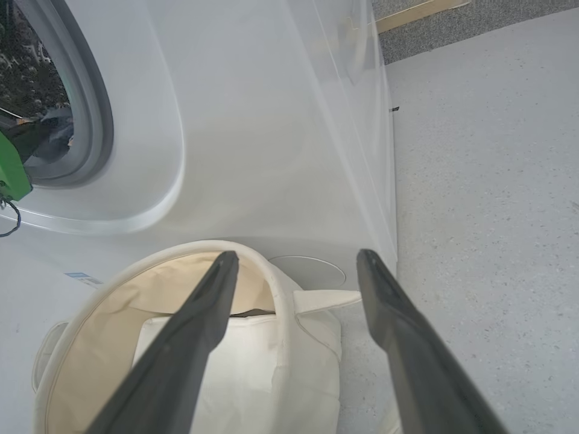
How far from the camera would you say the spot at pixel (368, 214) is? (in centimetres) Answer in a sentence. Looking through the camera, the spot at pixel (368, 214) is about 27.9 cm away.
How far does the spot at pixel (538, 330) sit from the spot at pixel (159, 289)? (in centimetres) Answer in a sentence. The distance from the spot at pixel (159, 289) to the spot at pixel (538, 330) is 46.7 cm.
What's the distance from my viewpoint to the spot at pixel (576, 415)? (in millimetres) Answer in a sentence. From the viewpoint of this photo, the spot at pixel (576, 415) is 279 mm away.
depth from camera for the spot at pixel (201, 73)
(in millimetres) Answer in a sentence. The spot at pixel (201, 73) lies at roughly 182 mm from the camera.
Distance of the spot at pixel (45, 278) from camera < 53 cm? no
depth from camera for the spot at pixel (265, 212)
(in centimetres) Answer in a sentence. Looking through the camera, the spot at pixel (265, 212) is about 29.6 cm away.
